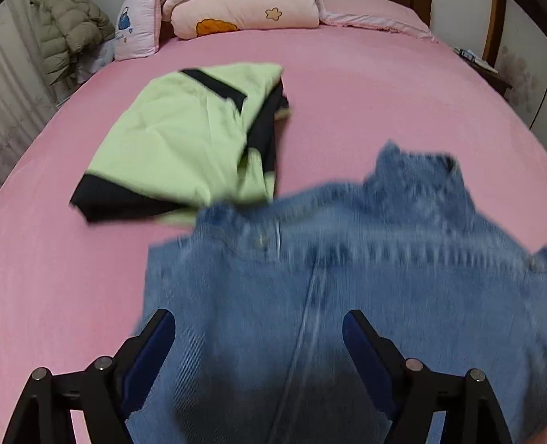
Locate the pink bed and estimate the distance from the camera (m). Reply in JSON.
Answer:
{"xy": [399, 115], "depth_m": 0.382}

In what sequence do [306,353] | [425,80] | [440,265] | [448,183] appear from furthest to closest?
[425,80] → [448,183] → [440,265] → [306,353]

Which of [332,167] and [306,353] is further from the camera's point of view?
[332,167]

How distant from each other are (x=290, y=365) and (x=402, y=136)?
1.186ft

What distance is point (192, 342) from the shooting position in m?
0.168

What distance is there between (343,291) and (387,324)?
0.048 m

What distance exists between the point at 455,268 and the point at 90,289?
40.0cm

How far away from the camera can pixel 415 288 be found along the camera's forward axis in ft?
0.623

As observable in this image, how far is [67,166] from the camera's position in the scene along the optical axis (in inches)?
15.25

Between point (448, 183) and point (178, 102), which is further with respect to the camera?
point (178, 102)

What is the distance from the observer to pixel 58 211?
31.1 centimetres

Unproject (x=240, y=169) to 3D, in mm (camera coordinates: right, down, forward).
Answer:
(-31, -50, 232)

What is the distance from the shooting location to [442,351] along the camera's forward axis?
15.8cm

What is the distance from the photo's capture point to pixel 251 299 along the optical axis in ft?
0.666

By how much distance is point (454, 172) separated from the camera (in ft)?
0.779

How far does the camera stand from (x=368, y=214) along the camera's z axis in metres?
0.250

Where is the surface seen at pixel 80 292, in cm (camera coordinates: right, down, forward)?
(-23.0, 8.0, 22.2)

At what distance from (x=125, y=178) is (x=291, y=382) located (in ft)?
0.887
